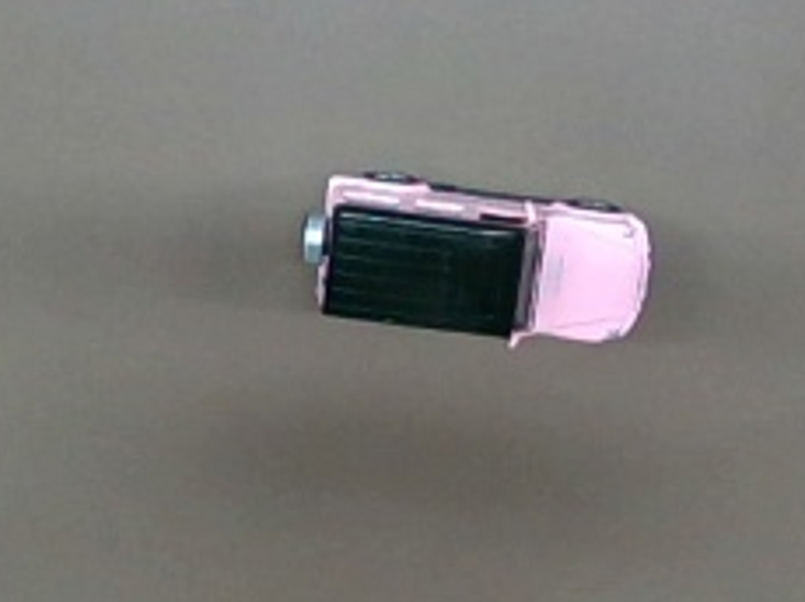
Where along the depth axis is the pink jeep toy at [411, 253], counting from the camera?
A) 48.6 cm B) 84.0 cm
A
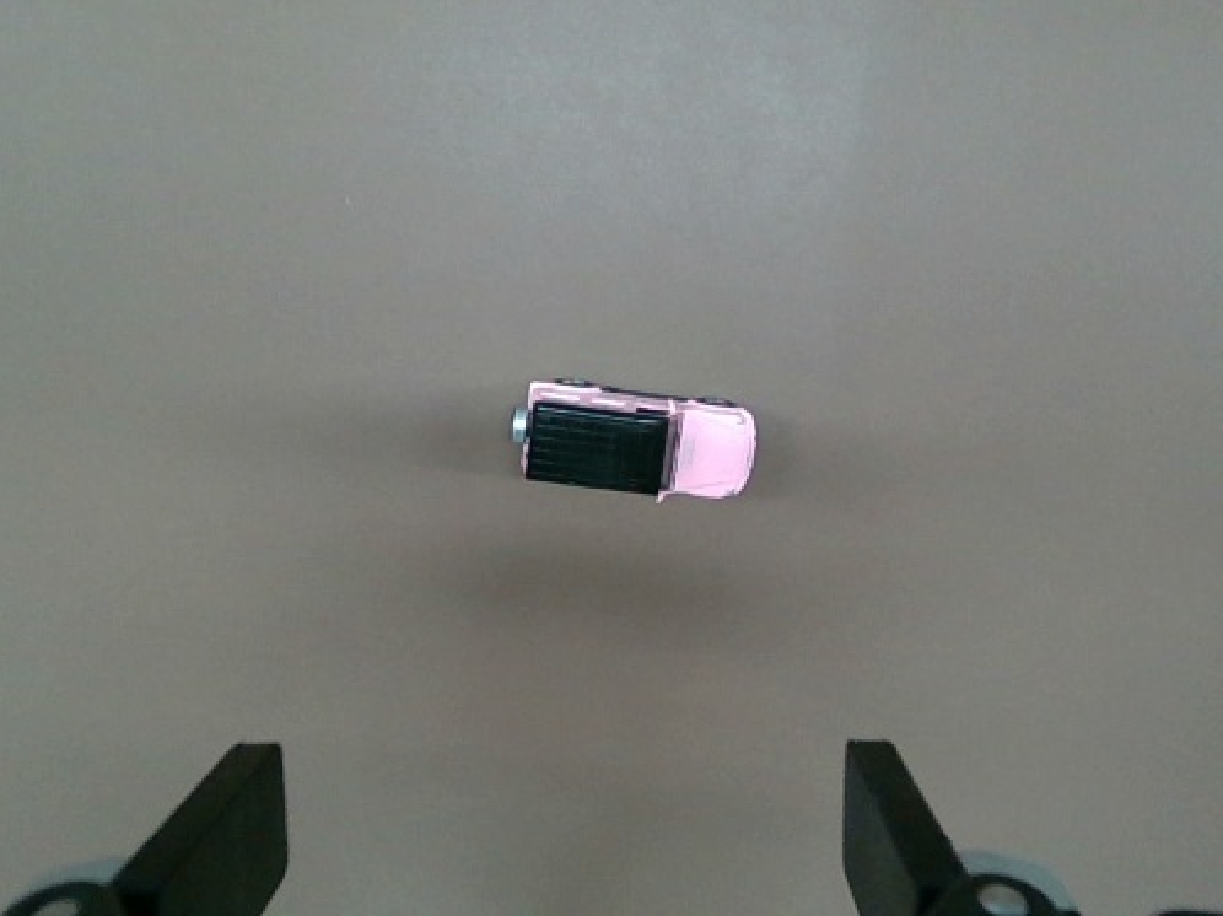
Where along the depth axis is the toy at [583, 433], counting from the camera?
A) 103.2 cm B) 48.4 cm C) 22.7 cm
B
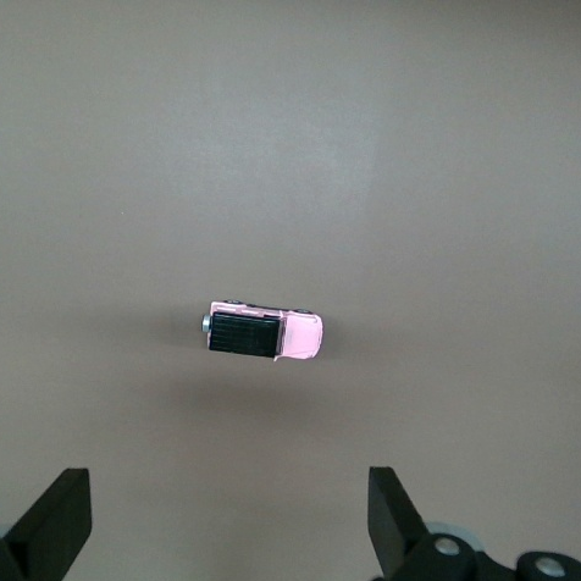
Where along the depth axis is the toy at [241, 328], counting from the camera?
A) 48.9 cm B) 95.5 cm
A
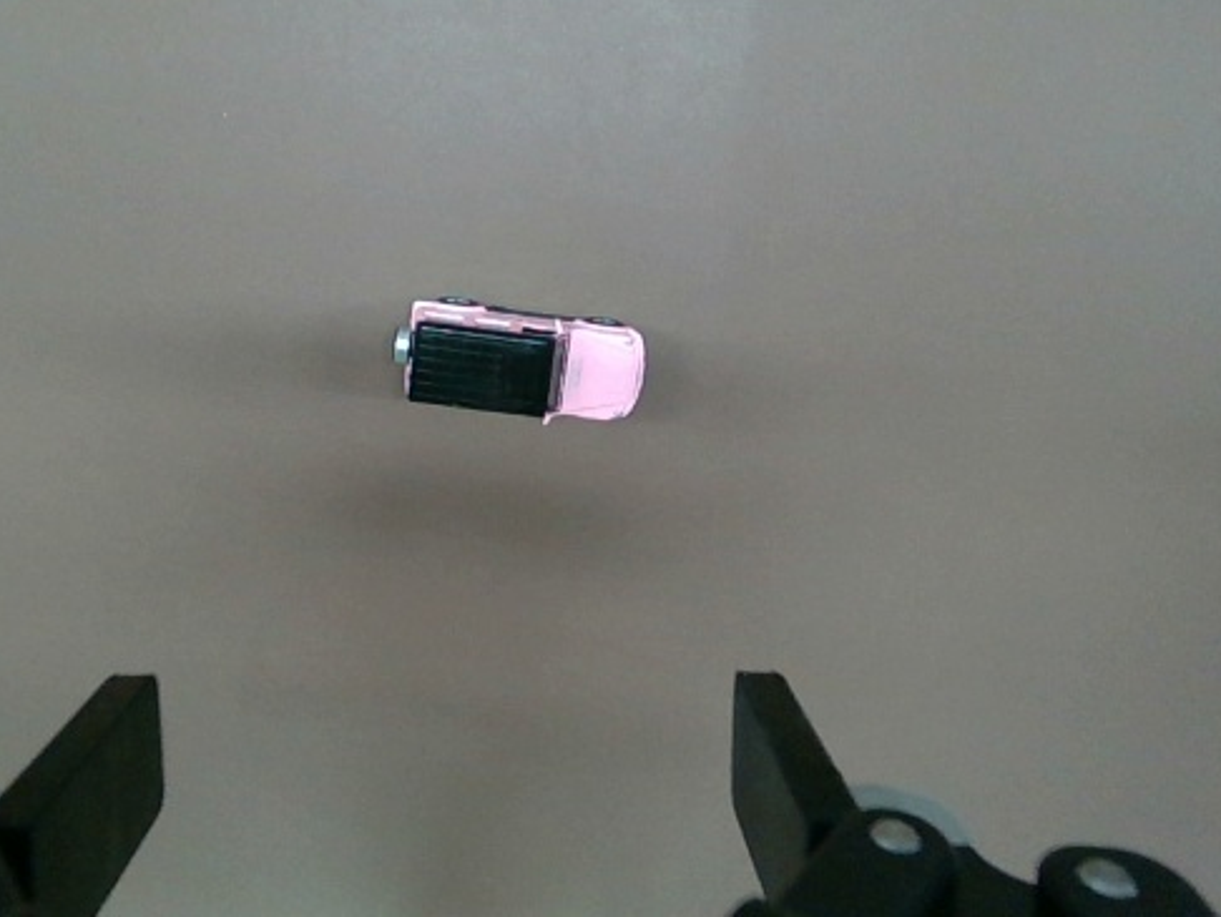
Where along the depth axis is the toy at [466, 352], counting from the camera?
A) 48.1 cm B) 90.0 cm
A
